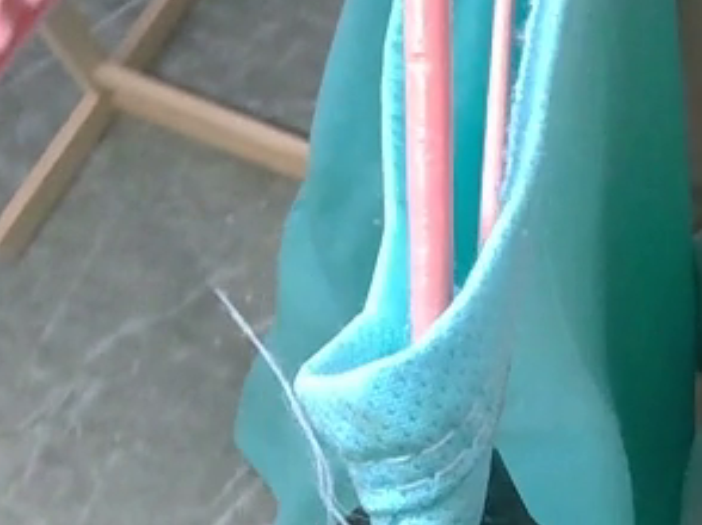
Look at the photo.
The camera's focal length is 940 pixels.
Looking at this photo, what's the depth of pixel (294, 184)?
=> approx. 65.9cm
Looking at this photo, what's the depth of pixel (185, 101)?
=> approx. 65.0cm
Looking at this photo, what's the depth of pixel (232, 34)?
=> approx. 72.2cm
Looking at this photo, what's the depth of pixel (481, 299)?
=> approx. 8.7cm
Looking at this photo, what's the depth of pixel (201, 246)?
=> approx. 65.2cm
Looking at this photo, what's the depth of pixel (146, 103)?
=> approx. 67.2cm
